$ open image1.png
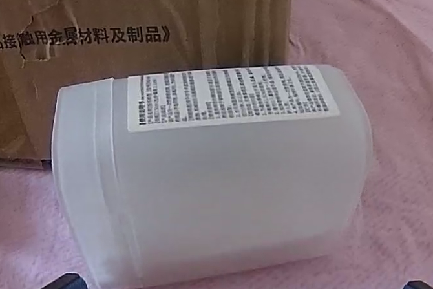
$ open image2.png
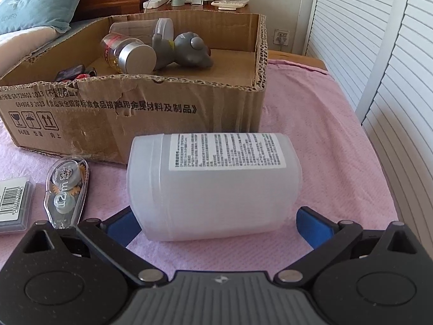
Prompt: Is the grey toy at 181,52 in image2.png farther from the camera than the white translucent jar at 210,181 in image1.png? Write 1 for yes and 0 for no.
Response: 1

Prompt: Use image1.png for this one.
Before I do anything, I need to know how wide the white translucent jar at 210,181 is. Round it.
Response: about 8cm

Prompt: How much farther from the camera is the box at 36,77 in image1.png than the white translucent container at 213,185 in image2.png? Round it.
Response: 5cm

